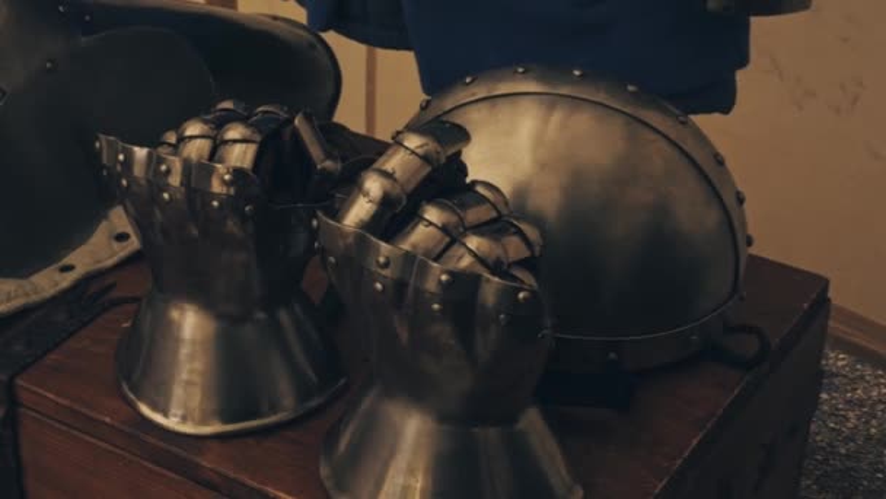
What's the distance from my viewpoint to the riveted metal helmet at (608, 209)? I'd estimate 119.6cm.
